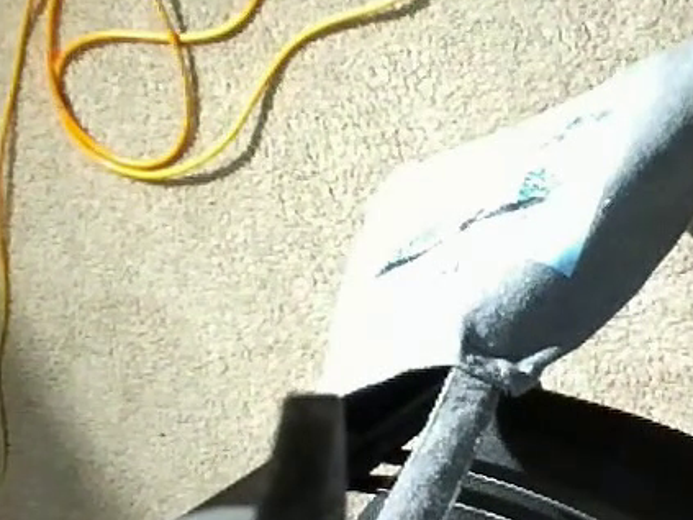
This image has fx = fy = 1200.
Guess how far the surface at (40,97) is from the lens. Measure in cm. About 143.4cm
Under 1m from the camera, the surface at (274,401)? No
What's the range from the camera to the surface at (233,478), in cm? About 150.8cm
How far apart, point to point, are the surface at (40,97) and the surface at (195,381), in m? About 0.377m
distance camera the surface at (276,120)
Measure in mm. About 1320mm
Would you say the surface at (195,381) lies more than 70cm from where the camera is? Yes
